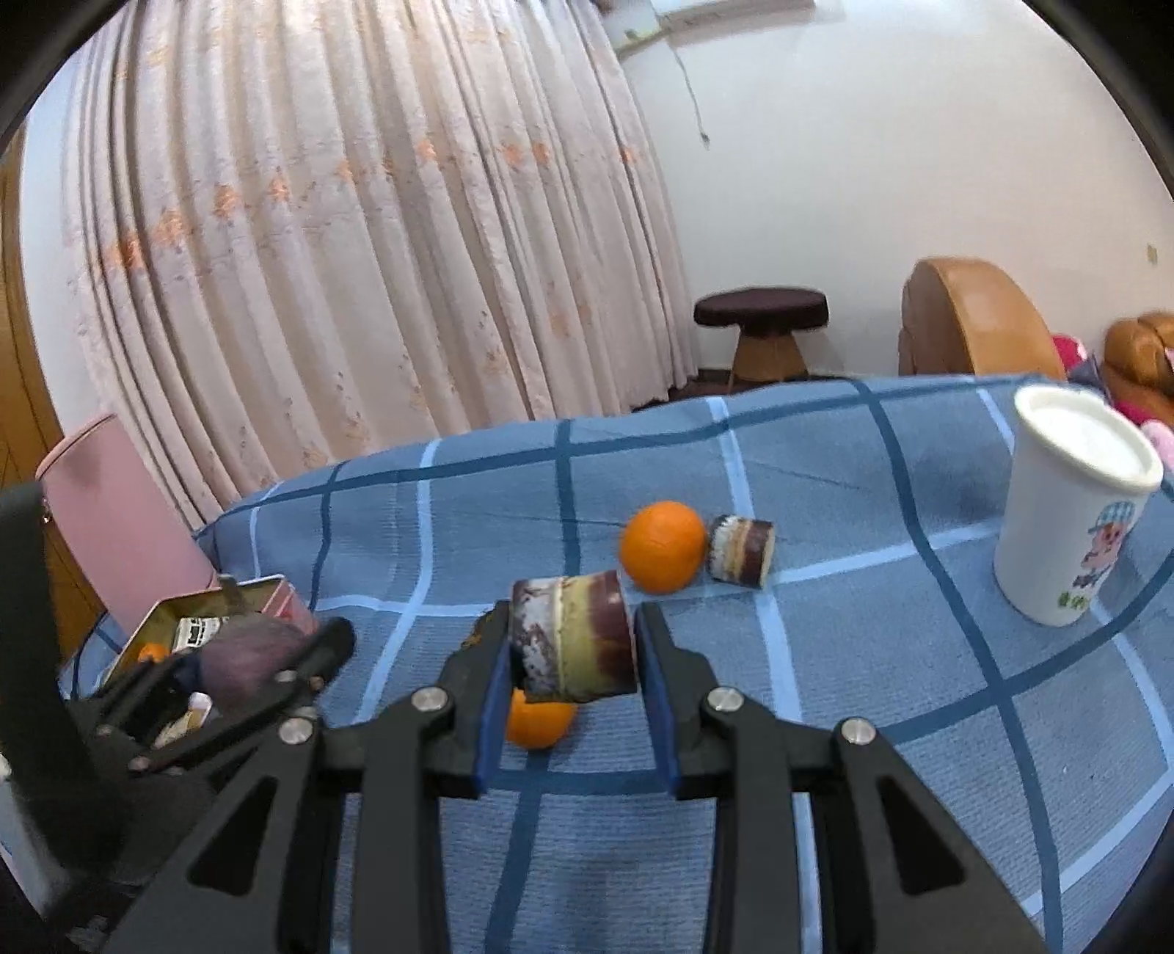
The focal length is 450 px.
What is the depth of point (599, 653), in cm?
10.0
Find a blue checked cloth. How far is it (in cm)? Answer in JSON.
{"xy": [548, 853], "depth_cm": 13.3}
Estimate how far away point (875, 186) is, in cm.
138.9
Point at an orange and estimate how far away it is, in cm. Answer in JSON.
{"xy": [662, 544], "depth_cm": 21.9}
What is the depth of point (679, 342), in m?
2.27
